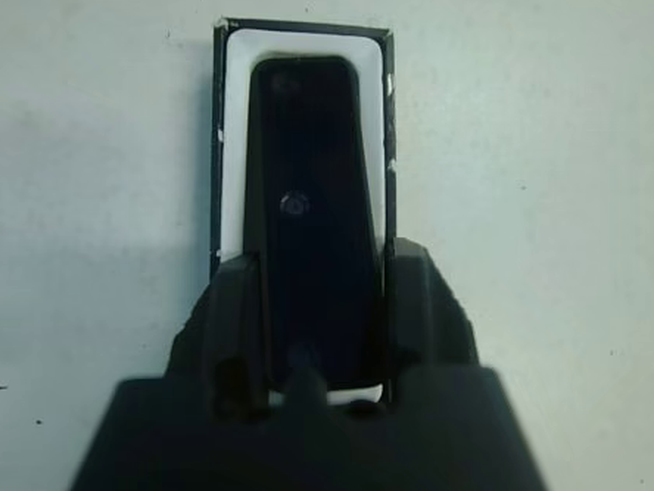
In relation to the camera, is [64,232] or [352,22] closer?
[64,232]

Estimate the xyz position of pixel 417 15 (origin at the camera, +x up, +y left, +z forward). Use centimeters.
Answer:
(7.7, -3.0, 15.2)

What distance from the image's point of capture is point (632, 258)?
155mm

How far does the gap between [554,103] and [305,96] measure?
0.094 meters

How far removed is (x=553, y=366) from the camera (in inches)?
5.75

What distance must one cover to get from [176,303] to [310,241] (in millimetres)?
52

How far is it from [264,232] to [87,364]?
69mm

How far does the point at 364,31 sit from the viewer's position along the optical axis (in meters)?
0.126

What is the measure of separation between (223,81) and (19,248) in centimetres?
7.7

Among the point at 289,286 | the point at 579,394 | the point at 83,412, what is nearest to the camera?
the point at 289,286

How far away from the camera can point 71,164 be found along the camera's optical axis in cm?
13.1

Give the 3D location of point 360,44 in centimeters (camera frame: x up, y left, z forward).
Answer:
(5.5, -0.9, 12.4)

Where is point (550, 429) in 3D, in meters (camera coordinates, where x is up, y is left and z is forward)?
(-0.061, -0.074, 0.144)

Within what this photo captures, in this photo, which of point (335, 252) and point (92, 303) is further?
point (92, 303)

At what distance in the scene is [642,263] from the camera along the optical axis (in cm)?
15.5

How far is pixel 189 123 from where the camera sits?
13.7cm

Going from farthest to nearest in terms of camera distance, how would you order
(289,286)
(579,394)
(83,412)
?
(579,394) → (83,412) → (289,286)

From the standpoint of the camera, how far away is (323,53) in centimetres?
12.2

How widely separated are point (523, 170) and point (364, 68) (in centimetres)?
6.8

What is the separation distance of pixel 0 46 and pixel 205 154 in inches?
2.68

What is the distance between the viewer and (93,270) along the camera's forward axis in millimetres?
128

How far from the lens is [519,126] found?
15.4 cm

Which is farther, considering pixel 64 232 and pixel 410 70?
pixel 410 70
